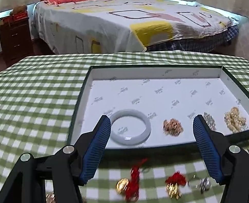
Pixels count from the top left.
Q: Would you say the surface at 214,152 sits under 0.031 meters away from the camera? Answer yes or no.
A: no
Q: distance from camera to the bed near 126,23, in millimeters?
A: 538 millimeters
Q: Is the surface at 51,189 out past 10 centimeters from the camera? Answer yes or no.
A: yes
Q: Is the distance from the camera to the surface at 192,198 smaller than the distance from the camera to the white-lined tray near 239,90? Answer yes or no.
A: yes
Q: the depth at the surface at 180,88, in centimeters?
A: 33.4 centimeters
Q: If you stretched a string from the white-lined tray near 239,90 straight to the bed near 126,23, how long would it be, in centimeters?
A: 44.8 centimeters
